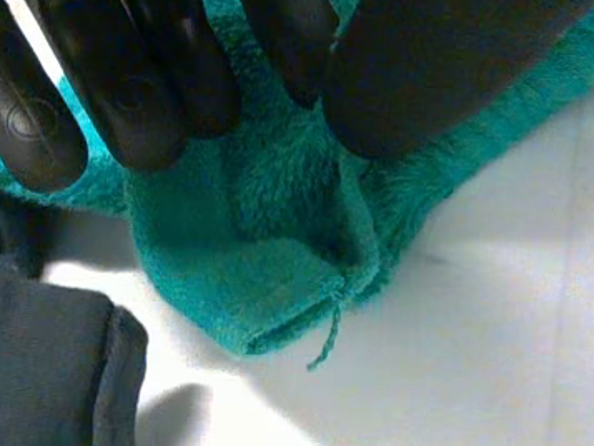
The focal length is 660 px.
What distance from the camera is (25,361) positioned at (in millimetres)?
100

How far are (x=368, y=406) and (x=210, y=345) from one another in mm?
43

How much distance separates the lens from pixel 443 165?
4.95 inches

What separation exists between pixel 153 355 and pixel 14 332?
0.054 meters

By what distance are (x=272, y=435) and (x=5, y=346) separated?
1.98 inches

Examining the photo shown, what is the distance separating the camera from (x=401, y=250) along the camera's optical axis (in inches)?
4.97

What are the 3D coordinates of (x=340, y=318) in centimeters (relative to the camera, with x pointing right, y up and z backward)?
(0.8, -1.8, -12.6)

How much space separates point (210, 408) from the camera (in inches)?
5.27

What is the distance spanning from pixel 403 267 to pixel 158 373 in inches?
2.43

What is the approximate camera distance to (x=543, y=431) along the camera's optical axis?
97 mm

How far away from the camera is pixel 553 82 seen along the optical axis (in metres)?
0.121

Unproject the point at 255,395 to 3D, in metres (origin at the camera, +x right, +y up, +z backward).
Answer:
(-0.008, -0.033, -0.129)

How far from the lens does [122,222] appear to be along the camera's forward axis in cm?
19.7

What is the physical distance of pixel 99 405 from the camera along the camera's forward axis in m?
0.104

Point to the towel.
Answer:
(257,250)
